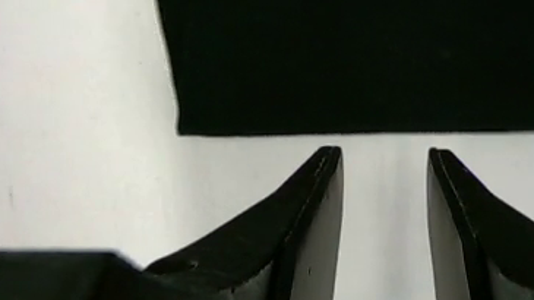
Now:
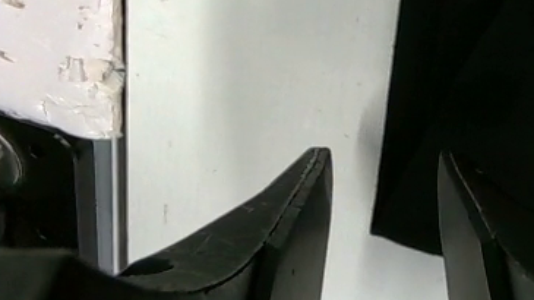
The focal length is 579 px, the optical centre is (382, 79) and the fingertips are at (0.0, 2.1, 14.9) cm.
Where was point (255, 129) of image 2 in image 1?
[67, 85]
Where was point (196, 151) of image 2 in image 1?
[24, 125]
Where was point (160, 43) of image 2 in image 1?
out of view
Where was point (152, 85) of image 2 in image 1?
out of view
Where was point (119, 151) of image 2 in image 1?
out of view
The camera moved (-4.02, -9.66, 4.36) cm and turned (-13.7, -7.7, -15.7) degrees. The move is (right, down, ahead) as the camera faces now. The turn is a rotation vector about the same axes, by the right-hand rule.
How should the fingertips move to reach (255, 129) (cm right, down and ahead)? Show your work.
Same point in image 1: (67, 85)
Lens distortion: small
Corrected for the turn = (67, 85) rotated by (13.7, 7.7, 15.7) degrees = (178, -125)
Parallax in y = -125 - 129 = -254 px
Pixels from centre = -125 - 79 = -204 px
Depth = (focal length * move down - pixels from centre * move ahead) / parallax = (579 * (-9.66) - (-204) * 4.36) / (-254) = (-5593.14 - (-889.44)) / (-254) = -4703.7 / (-254) = 18.5 cm
Right of the camera = (x - centre x) * depth / focal length = (255 - 382) * 18.5 / 579 = -4.1 cm
Down from the camera = (y - centre y) * depth / focal length = (129 - 79) * 18.5 / 579 = 1.6 cm
Offset = (right, down, depth) - fingertips = (-4.1, 1.6, 18.5) - (0.0, 2.1, 14.9) = (-4.1, -0.5, 3.6) cm
Is that point where the fingertips would close? no
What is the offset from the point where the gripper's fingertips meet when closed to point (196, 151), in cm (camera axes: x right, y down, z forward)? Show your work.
Same point in image 1: (24, 125)
Lens distortion: small
Corrected for the turn = (24, 125) rotated by (13.7, 7.7, 15.7) degrees = (134, -96)
Parallax in y = -96 - 151 = -247 px
Pixels from centre = -96 - 79 = -175 px
Depth = (focal length * move down - pixels from centre * move ahead) / parallax = (579 * (-9.66) - (-175) * 4.36) / (-247) = (-5593.14 - (-763)) / (-247) = -4830.14 / (-247) = 19.6 cm
Right of the camera = (x - centre x) * depth / focal length = (196 - 382) * 19.6 / 579 = -6.3 cm
Down from the camera = (y - centre y) * depth / focal length = (151 - 79) * 19.6 / 579 = 2.4 cm
Offset = (right, down, depth) - fingertips = (-6.3, 2.4, 19.6) - (0.0, 2.1, 14.9) = (-6.3, 0.3, 4.7) cm
Is that point where the fingertips would close? no
